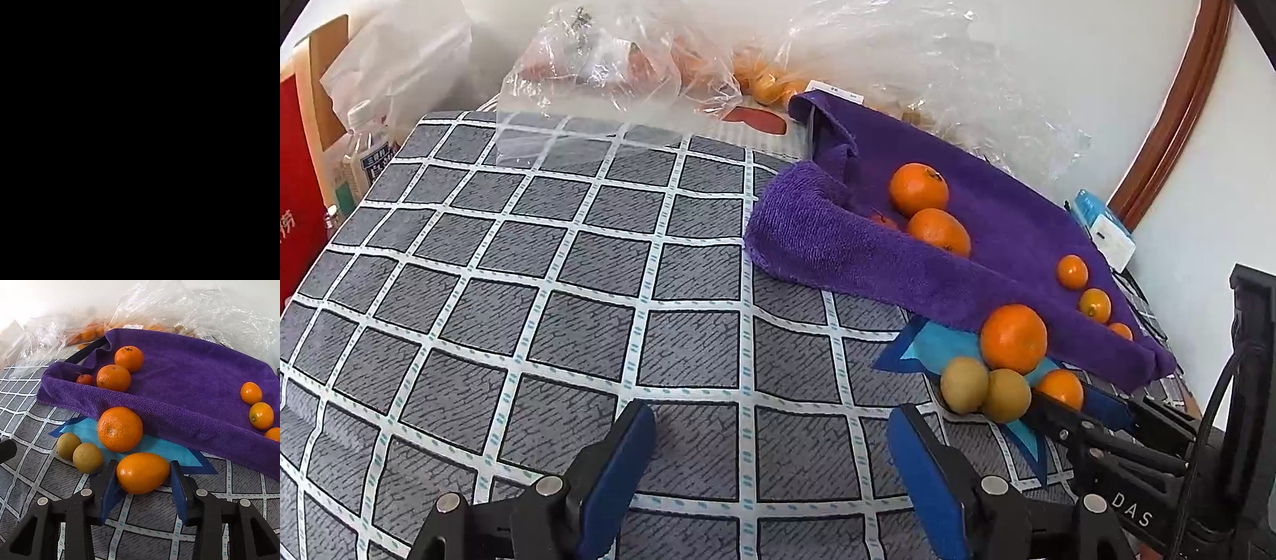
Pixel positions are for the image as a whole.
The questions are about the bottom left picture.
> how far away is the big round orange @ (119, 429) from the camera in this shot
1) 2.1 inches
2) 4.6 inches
2)
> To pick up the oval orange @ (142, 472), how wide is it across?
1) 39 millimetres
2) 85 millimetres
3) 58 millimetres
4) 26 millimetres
1)
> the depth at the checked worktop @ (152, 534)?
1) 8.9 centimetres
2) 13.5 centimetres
1)
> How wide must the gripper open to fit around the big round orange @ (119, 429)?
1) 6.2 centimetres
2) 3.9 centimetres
2)
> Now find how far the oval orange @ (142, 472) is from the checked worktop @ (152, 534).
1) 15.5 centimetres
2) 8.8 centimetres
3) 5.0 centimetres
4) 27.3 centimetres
3)
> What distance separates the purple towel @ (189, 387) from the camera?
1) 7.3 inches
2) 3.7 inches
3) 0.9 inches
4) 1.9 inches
1)
